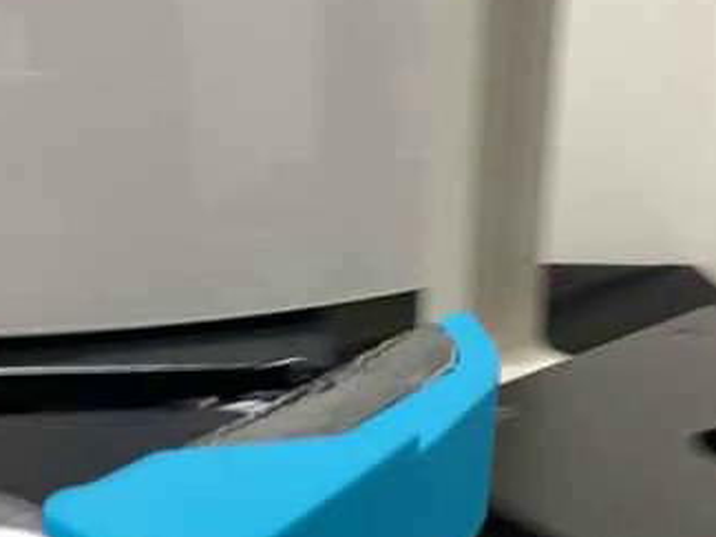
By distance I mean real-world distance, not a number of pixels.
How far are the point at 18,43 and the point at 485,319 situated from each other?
0.193 metres

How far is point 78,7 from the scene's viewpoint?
1.175ft

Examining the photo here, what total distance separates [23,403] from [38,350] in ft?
0.081

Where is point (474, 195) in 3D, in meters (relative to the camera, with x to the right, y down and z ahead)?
(0.038, -0.024, 0.325)

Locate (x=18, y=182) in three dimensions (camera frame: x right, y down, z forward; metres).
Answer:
(-0.126, -0.032, 0.370)

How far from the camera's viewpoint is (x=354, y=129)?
395mm

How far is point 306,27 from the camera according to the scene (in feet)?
1.243

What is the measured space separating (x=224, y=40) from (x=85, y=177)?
74mm

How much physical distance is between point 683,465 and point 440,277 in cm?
11.5

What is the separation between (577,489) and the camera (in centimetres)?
23.2

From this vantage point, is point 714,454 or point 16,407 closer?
point 714,454

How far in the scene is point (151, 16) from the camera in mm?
365

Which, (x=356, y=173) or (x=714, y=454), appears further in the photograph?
(x=356, y=173)

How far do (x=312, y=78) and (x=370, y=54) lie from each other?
0.081 feet

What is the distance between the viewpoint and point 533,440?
25.7cm

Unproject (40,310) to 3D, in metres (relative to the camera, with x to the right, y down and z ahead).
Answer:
(-0.122, 0.016, 0.386)

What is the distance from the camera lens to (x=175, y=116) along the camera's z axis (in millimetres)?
377

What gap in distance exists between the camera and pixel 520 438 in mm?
259

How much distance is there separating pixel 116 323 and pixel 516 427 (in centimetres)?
19.0

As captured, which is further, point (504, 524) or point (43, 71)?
point (43, 71)

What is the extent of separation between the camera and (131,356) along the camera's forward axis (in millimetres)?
378
